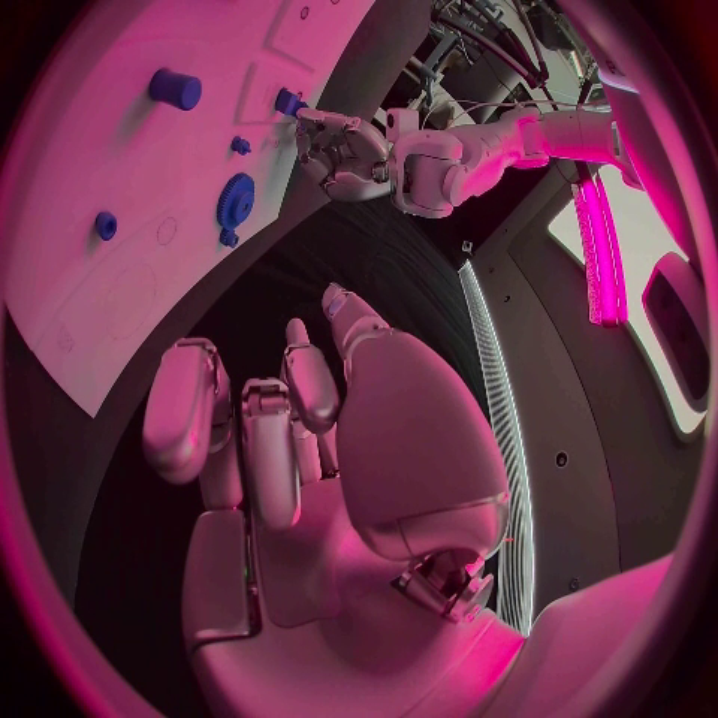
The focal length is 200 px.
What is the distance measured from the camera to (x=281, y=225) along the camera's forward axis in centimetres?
41.4

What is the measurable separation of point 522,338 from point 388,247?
4.488ft

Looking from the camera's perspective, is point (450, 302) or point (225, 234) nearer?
point (225, 234)

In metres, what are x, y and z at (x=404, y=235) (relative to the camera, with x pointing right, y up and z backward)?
(0.564, 1.080, -2.008)

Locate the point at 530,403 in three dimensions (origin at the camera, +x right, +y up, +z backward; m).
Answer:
(1.317, -0.264, -1.143)

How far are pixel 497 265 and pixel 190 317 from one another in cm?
291.4

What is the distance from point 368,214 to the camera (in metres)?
1.721

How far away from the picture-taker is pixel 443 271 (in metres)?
2.295

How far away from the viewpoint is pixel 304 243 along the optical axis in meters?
1.023

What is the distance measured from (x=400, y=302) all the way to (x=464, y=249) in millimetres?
2069

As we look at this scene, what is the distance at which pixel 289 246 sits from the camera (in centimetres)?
94.6

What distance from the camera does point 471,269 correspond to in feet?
8.199

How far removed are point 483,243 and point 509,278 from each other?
95.1 centimetres

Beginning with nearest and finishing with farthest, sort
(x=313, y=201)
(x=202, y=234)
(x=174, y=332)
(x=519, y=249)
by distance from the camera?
(x=202, y=234)
(x=174, y=332)
(x=313, y=201)
(x=519, y=249)

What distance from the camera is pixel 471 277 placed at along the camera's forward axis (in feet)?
7.948

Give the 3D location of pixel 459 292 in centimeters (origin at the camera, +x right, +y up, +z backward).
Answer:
(138.3, 68.9, -234.3)

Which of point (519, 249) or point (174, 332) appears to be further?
point (519, 249)

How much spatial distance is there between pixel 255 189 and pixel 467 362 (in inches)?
69.75

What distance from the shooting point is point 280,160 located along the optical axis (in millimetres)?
237

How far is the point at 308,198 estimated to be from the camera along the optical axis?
1.515ft

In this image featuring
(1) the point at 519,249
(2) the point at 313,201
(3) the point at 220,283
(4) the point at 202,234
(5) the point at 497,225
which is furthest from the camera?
(5) the point at 497,225

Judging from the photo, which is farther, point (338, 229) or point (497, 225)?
point (497, 225)

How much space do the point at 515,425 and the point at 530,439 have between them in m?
0.157
